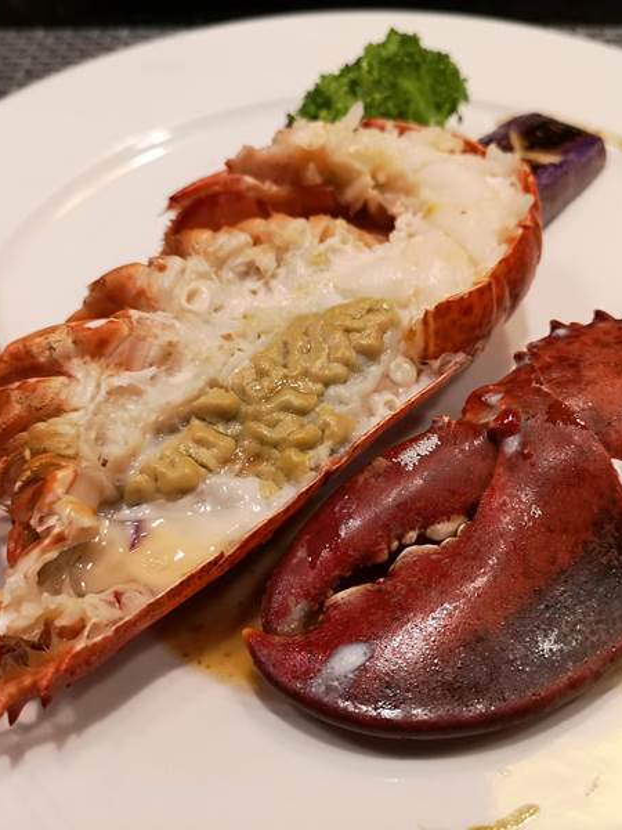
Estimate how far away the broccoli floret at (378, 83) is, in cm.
28.8
